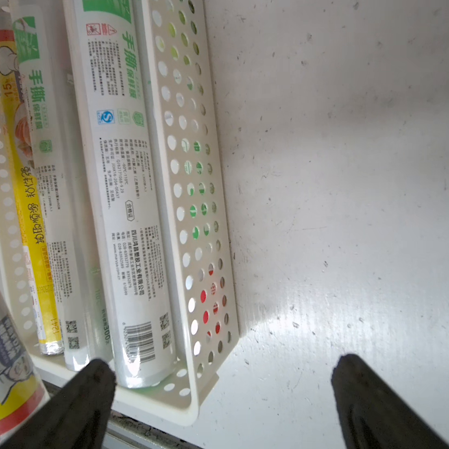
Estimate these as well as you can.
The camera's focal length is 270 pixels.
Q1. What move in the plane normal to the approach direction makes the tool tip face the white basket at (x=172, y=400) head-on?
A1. 0.030 metres left, 0.104 metres down

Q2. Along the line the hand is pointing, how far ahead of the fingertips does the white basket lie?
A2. 0.058 metres

